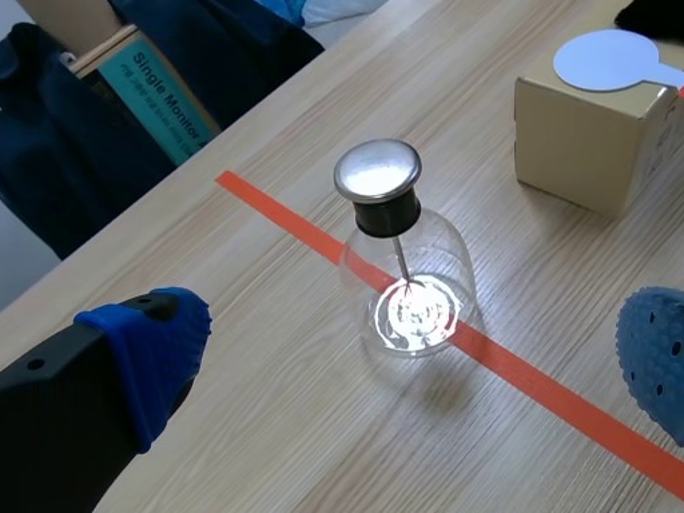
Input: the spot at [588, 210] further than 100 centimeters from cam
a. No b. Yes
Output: a
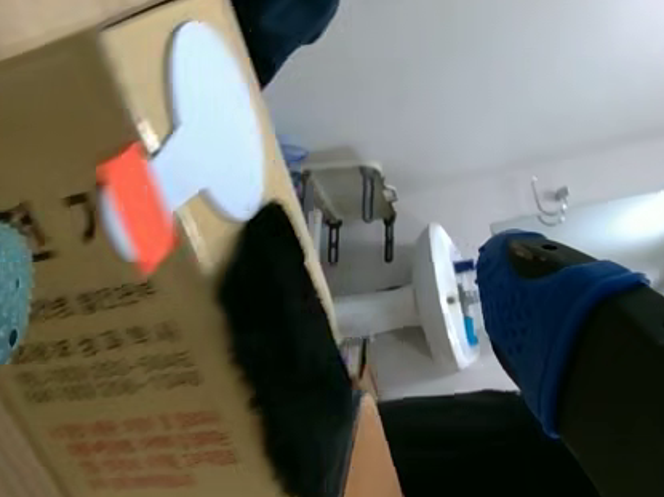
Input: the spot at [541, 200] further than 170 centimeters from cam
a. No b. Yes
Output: b
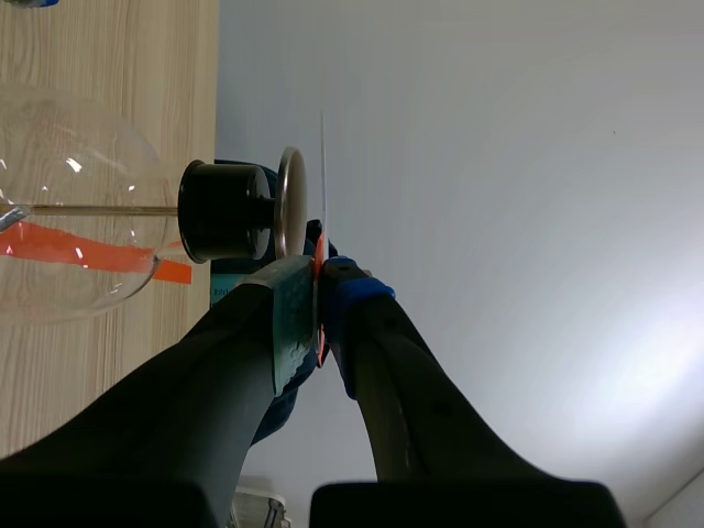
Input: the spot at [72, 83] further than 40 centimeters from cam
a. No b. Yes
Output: a
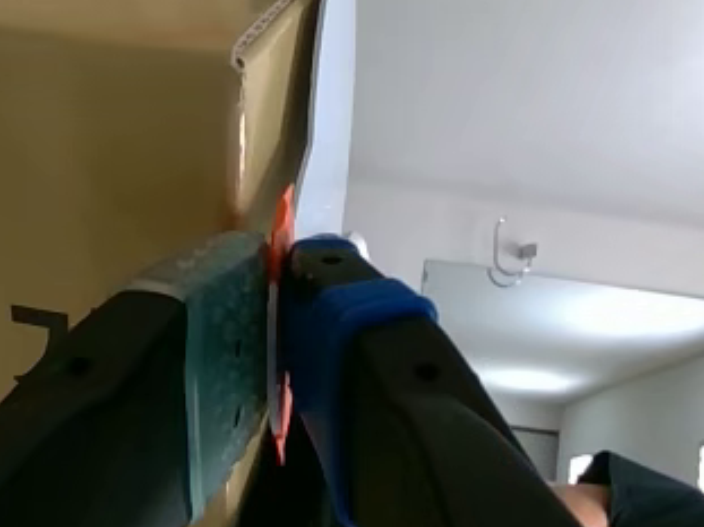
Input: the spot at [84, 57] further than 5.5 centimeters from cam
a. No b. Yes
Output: b
